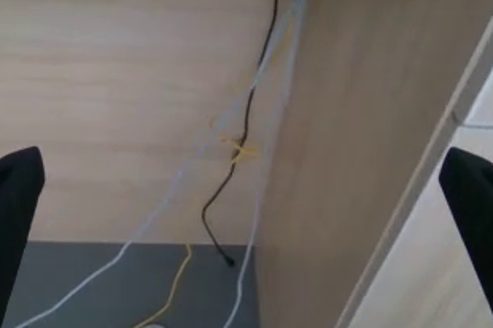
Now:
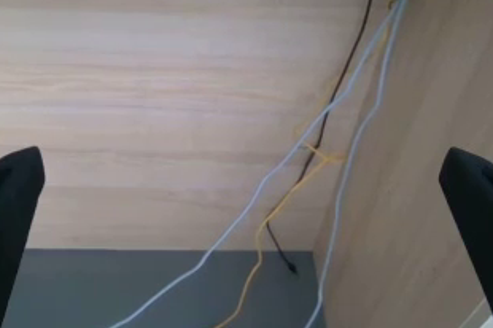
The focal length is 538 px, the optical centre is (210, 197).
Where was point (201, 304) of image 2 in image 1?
[133, 297]
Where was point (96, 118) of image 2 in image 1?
[17, 108]
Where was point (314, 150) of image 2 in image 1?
[233, 143]
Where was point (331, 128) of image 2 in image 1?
[253, 121]
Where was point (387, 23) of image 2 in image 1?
[291, 13]
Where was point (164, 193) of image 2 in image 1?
[95, 185]
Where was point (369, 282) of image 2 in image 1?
[285, 276]
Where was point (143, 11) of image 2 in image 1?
[52, 1]
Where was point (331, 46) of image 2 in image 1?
[245, 38]
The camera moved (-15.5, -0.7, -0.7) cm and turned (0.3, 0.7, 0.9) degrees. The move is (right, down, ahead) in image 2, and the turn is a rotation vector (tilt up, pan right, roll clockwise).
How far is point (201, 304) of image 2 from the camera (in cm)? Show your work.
In image 1: (133, 297)
Lens distortion: small
With the camera's turn undone = (133, 297) rotated by (-0.3, -0.7, -0.9) degrees = (128, 301)
Disparity in x = 128 - 201 = -73 px
Pixels from centre = 128 - 210 = -82 px
Depth = (focal length * move right - pixels from centre * move ahead) / disparity = (538 * (-15.5) - (-82) * (-0.7)) / (-73) = (-8339 - 57.4) / (-73) = -8396.4 / (-73) = 115.0 cm
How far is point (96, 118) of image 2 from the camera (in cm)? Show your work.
In image 1: (17, 108)
Lens distortion: small
With the camera's turn undone = (17, 108) rotated by (-0.3, -0.7, -0.9) degrees = (8, 114)
Disparity in x = 8 - 96 = -88 px
Pixels from centre = 8 - 210 = -202 px
Depth = (focal length * move right - pixels from centre * move ahead) / disparity = (538 * (-15.5) - (-202) * (-0.7)) / (-88) = (-8339 - 141.4) / (-88) = -8480.4 / (-88) = 96.4 cm
